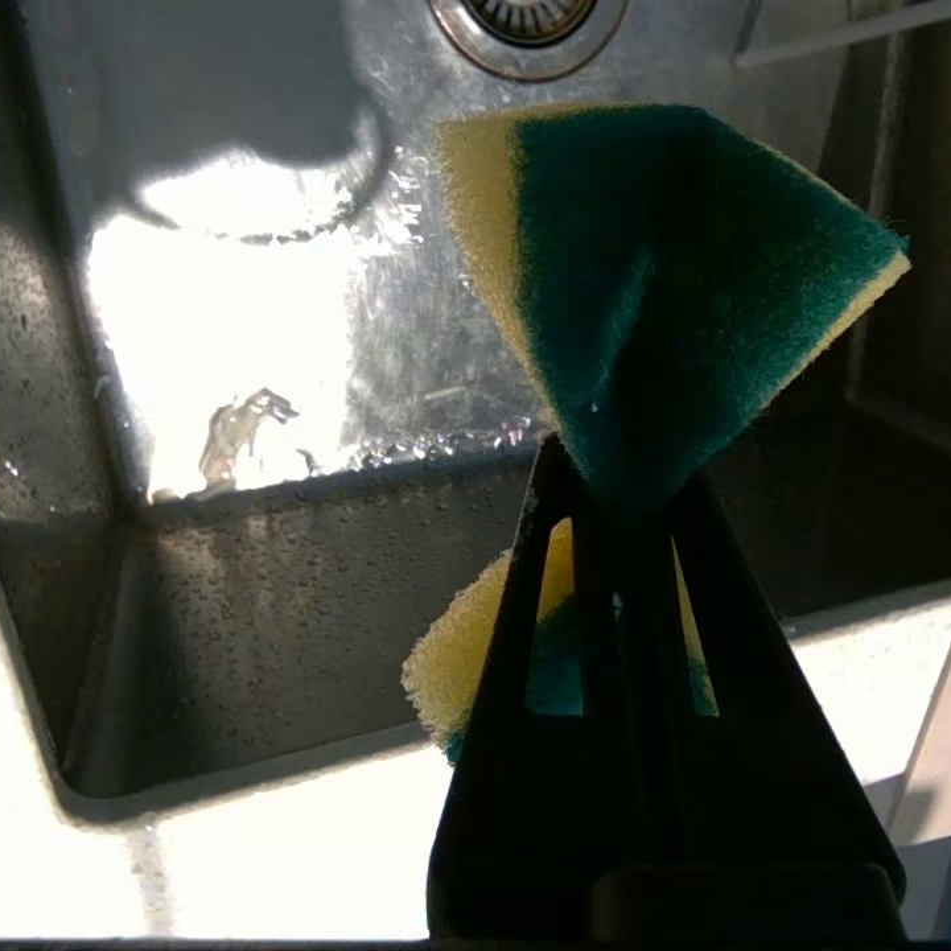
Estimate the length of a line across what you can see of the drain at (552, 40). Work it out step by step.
Physical span ≈ 8.7 cm
Edge pixels: (451, 40), (608, 40)
Span in the image = 608 − 451 = 157 px
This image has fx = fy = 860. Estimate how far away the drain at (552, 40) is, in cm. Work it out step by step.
Distance = focal length × physical span / span in the image = 860 × 8.7 / 157 = 47.7 cm
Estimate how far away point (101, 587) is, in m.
0.374
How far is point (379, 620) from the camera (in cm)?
38.5
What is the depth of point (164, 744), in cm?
31.5
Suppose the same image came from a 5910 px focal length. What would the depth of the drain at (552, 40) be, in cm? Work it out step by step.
Distance = focal length × physical span / span in the image = 5910 × 8.7 / 157 = 327.5 cm
